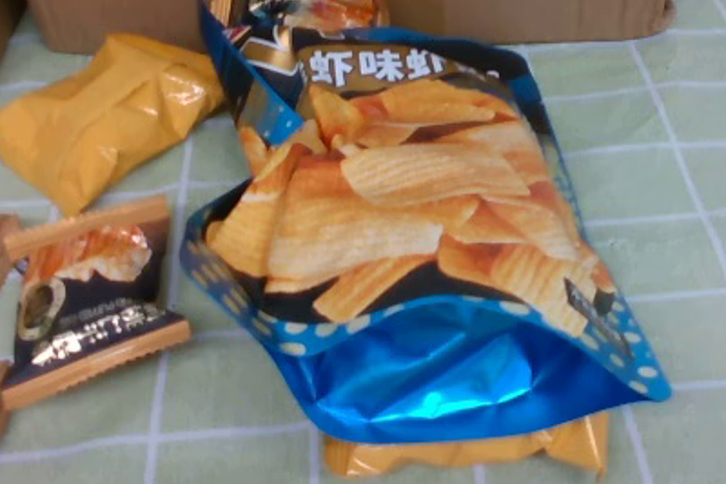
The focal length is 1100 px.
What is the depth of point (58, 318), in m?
0.347
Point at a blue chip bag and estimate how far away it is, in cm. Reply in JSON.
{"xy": [402, 254], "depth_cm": 28.9}
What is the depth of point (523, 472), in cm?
32.8
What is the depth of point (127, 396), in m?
0.350
